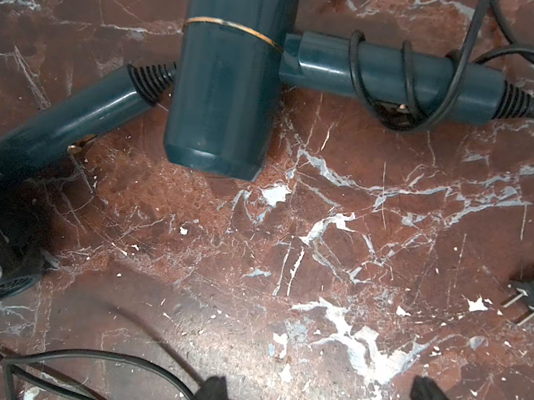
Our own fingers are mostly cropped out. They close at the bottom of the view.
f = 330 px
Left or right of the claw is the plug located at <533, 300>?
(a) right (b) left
a
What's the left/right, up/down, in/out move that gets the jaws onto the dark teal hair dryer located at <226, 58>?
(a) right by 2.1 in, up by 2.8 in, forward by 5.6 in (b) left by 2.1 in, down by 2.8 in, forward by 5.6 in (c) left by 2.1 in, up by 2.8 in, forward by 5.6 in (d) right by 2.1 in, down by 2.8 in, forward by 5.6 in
c
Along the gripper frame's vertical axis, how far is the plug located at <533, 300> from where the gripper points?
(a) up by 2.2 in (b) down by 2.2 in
b
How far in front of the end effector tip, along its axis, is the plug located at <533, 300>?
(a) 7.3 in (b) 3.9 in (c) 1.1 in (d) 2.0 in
b
